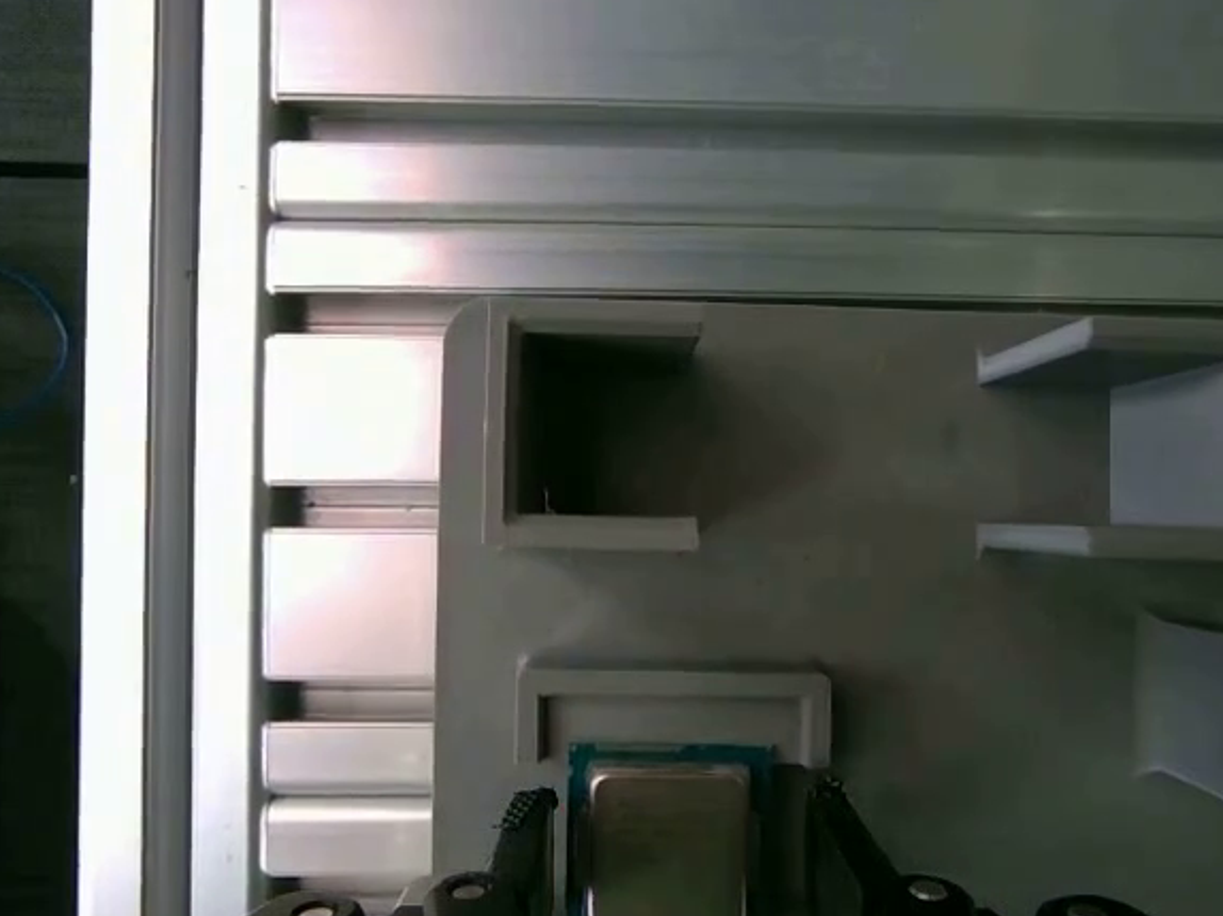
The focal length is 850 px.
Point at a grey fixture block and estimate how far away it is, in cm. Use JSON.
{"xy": [1198, 390], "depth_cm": 14.5}
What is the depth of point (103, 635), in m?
0.170
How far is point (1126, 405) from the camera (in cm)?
16.5
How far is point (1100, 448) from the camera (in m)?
0.170
